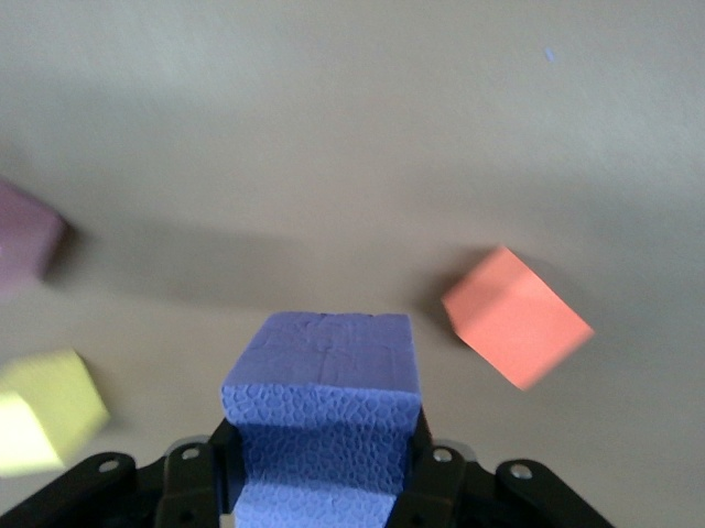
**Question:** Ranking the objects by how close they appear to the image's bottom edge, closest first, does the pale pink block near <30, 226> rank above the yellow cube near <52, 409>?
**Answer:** No.

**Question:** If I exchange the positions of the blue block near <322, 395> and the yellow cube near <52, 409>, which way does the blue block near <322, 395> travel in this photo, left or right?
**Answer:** Left.

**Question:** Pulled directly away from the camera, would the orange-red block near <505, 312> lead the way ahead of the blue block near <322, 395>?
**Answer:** Yes.

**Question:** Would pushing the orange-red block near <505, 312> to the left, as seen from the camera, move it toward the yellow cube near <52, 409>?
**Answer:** Yes.

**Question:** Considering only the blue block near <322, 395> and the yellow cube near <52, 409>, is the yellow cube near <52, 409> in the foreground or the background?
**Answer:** The background.

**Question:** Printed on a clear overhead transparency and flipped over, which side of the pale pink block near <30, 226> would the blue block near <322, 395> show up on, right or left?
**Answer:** Left.

